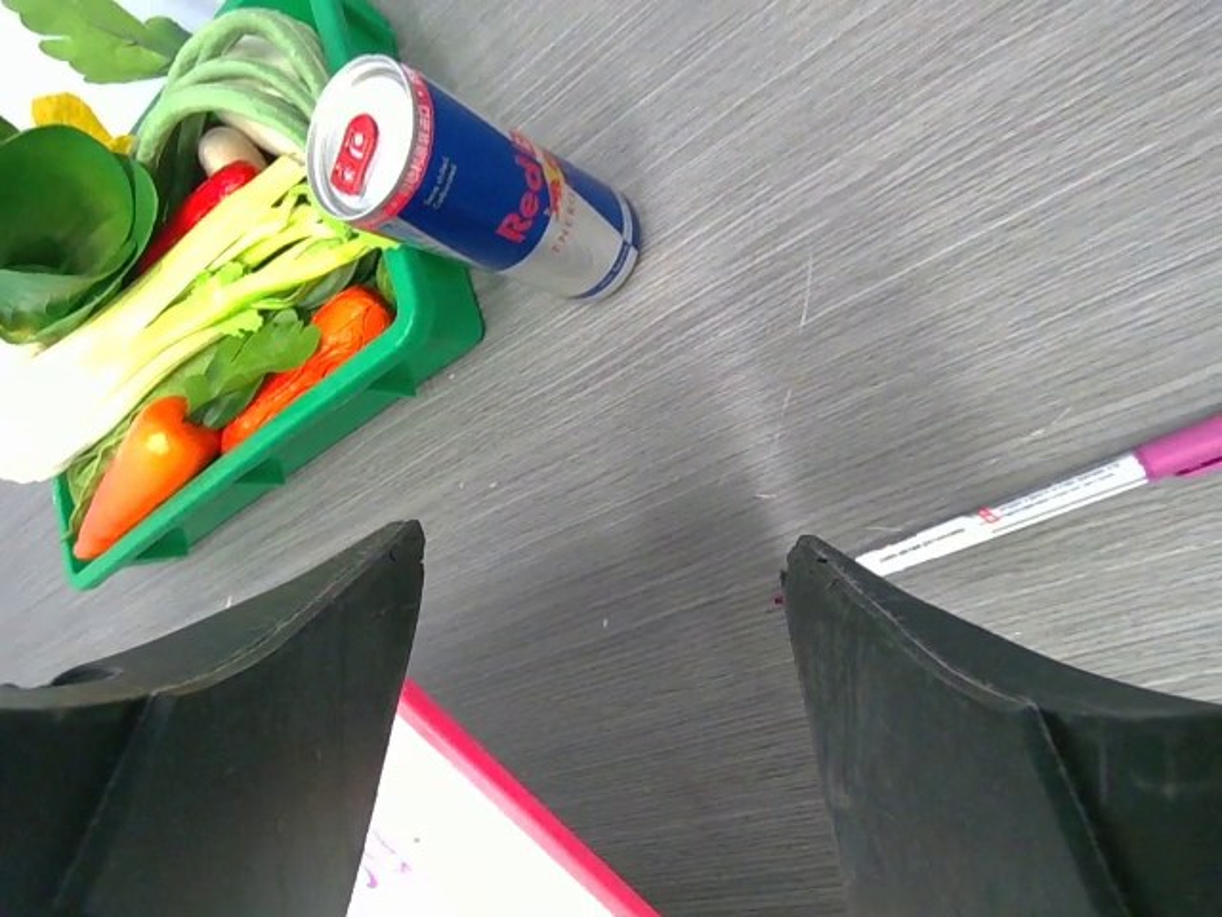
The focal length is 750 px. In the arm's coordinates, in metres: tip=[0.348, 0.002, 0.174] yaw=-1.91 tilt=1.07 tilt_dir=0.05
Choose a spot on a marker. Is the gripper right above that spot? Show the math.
Marker: pixel (1190, 453)
Spot straight below the gripper: (843, 533)
Gap right in the image ≈ 0.106 m
Gap up in the image ≈ 0.026 m
Image right, in the arm's axes = (cos(yaw), sin(yaw)) = (cos(-1.91), sin(-1.91)) = (-0.333, -0.943)
Image up, in the arm's axes = (-sin(yaw), cos(yaw)) = (0.943, -0.333)
Move = gap right · image right + gap up · image up = 0.106 · (-0.333, -0.943) + 0.026 · (0.943, -0.333) = (-0.011, -0.109) m
New position = tip + move = (0.348, 0.002) + (-0.011, -0.109) = (0.337, -0.107) m
Length of the move = √((-0.011)² + (-0.109)²) = 0.110 m
Lined up (within 0.02 m)? 0.110 ≥ 0.02, so no
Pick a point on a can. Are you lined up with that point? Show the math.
Can: pixel (405, 163)
Spot straight below the gripper: (843, 533)
Gap right in the image ≈ -0.085 m
Gap up in the image ≈ 0.110 m
Image right, in the arm's axes = (cos(yaw), sin(yaw)) = (cos(-1.91), sin(-1.91)) = (-0.333, -0.943)
Image up, in the arm's axes = (-sin(yaw), cos(yaw)) = (0.943, -0.333)
Move = gap right · image right + gap up · image up = -0.085 · (-0.333, -0.943) + 0.110 · (0.943, -0.333) = (0.132, 0.044) m
New position = tip + move = (0.348, 0.002) + (0.132, 0.044) = (0.480, 0.046) m
Length of the move = √(0.132² + 0.044²) = 0.139 m
Lined up (within 0.02 m)? 0.139 ≥ 0.02, so no
